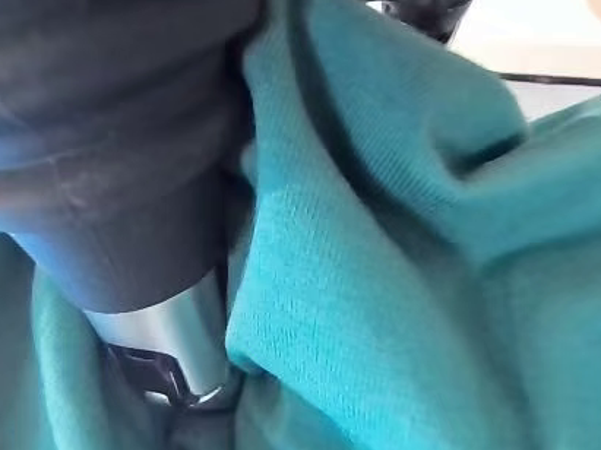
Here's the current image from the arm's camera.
The estimated depth of point (84,167) from the camera is 0.048 meters.
The estimated depth of point (66,56) from the camera is 0.041 meters.
The estimated depth of point (38,374) from the camera is 0.069 meters.
The estimated depth of point (518,306) from the camera is 0.067 meters.
The estimated depth of point (122,336) from the camera is 0.065 meters.
The estimated depth of point (38,173) from the camera is 0.047 meters.
The image puts point (320,339) at a depth of 0.062 meters.
